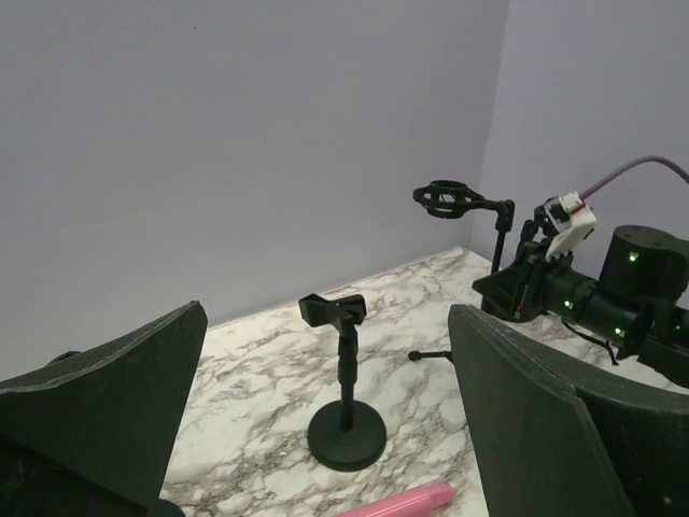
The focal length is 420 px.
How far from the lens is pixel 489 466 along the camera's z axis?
0.11m

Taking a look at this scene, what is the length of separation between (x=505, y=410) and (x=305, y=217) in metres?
0.72

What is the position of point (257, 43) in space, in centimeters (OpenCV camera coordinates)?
(-13.3, -32.7, 62.2)

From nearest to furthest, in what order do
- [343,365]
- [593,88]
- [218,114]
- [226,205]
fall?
1. [343,365]
2. [218,114]
3. [226,205]
4. [593,88]

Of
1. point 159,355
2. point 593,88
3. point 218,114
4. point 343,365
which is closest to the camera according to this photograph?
point 159,355

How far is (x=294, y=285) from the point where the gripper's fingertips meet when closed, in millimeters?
716

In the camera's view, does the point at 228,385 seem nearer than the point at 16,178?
No

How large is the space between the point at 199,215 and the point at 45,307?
0.861 ft

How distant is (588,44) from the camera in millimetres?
744

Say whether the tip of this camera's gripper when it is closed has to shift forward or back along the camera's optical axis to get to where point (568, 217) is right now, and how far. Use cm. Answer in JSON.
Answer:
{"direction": "forward", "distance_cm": 32.9}

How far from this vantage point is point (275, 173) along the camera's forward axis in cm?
72.9

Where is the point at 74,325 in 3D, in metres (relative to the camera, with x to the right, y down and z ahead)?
(-0.430, 0.098, 0.659)

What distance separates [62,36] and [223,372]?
508 mm

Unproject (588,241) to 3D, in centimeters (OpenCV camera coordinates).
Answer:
(48.4, -4.4, 84.0)

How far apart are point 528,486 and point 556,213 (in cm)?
46.0

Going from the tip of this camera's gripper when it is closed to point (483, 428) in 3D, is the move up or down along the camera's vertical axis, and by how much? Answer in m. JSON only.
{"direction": "down", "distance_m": 0.026}

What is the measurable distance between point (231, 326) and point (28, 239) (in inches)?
13.62

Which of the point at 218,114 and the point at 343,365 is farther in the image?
the point at 218,114

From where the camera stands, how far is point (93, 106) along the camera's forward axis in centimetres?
54.7

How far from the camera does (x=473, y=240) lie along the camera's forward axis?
1100 millimetres

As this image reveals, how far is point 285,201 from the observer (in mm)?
763

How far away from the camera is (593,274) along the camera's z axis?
2.774ft

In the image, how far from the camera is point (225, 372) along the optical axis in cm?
69.0

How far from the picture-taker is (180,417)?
0.418ft

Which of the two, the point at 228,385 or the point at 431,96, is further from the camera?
the point at 431,96

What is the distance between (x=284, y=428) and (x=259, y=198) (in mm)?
378

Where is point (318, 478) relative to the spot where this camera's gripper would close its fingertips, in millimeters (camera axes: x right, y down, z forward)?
(-31, 254, 382)
